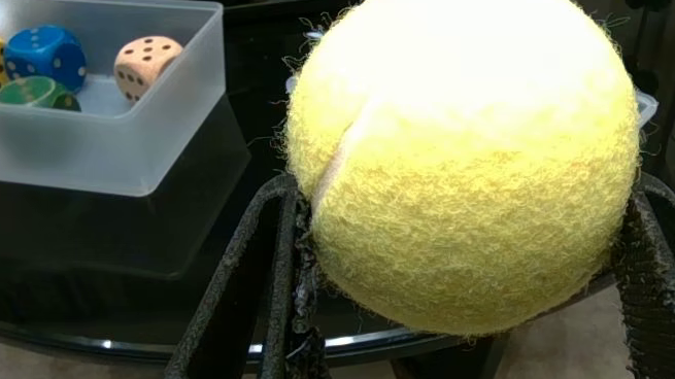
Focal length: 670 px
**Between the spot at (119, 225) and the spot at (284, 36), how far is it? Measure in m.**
0.285

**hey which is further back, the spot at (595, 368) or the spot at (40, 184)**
spot at (595, 368)

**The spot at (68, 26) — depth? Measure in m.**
0.613

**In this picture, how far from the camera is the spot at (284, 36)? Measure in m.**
0.683

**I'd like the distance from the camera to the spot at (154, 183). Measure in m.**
0.506

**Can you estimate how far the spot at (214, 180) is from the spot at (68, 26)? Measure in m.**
0.219

